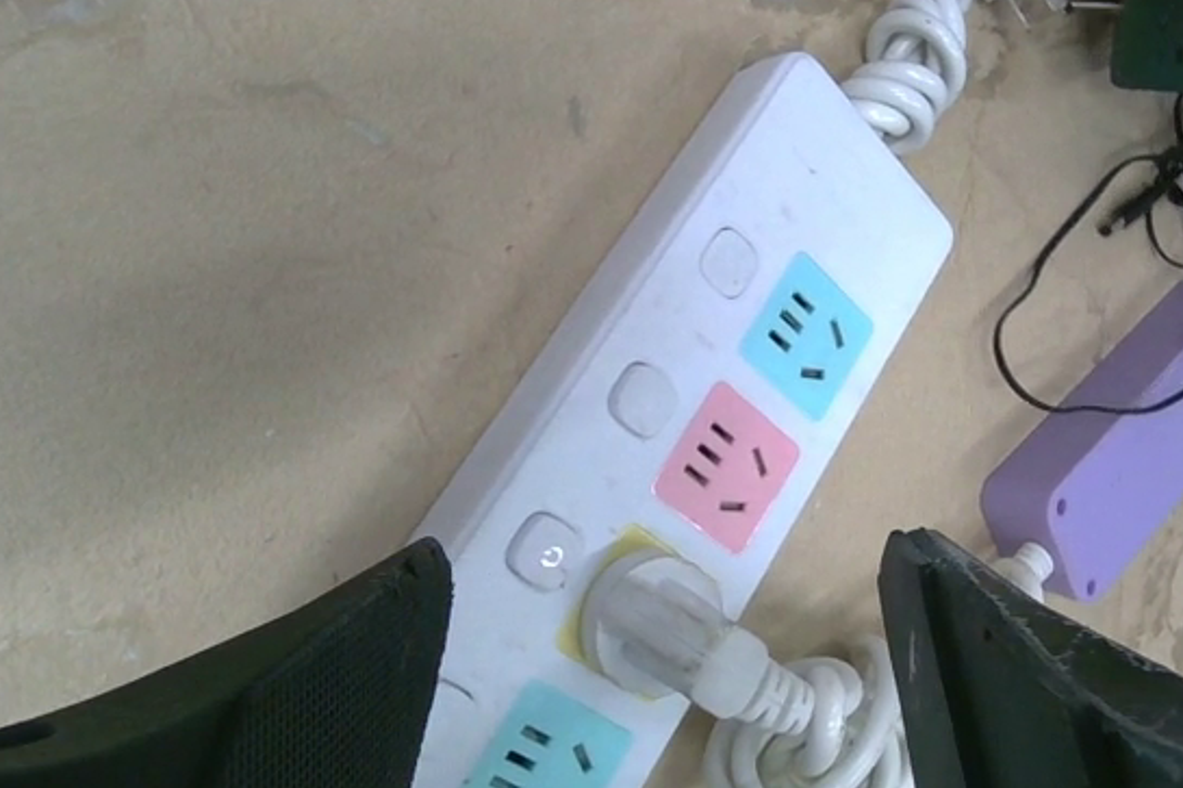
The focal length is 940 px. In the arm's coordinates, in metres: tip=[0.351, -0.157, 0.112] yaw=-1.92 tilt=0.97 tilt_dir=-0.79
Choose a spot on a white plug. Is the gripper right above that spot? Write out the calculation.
White plug: at (665, 619)
Spot straight below the gripper: (526, 499)
Offset right in the image ~ 0.024 m
Offset up in the image ~ -0.025 m
Image right, in the arm's axes = (cos(yaw), sin(yaw)) = (cos(-1.92), sin(-1.92)) = (-0.342, -0.940)
Image up, in the arm's axes = (-sin(yaw), cos(yaw)) = (0.940, -0.342)
Move = offset right * image right + offset up * image up = 0.024 * (-0.342, -0.940) + (-0.025) * (0.940, -0.342) = (-0.032, -0.014) m
New position = tip + move = (0.351, -0.157) + (-0.032, -0.014) = (0.319, -0.171) m
Length of the move = sqrt((-0.032)**2 + (-0.014)**2) = 0.035 m
Lined up (within 0.02 m)? 0.035 >= 0.02, so no
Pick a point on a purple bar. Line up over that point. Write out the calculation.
Purple bar: at (1134, 439)
Spot straight below the gripper: (526, 499)
Offset right in the image ~ 0.230 m
Offset up in the image ~ 0.007 m
Image right, in the arm's axes = (cos(yaw), sin(yaw)) = (cos(-1.92), sin(-1.92)) = (-0.342, -0.940)
Image up, in the arm's axes = (-sin(yaw), cos(yaw)) = (0.940, -0.342)
Move = offset right * image right + offset up * image up = 0.230 * (-0.342, -0.940) + 0.007 * (0.940, -0.342) = (-0.072, -0.219) m
New position = tip + move = (0.351, -0.157) + (-0.072, -0.219) = (0.279, -0.376) m
Length of the move = sqrt((-0.072)**2 + (-0.219)**2) = 0.231 m
Lined up already (within 0.02 m)? 0.231 >= 0.02, so no
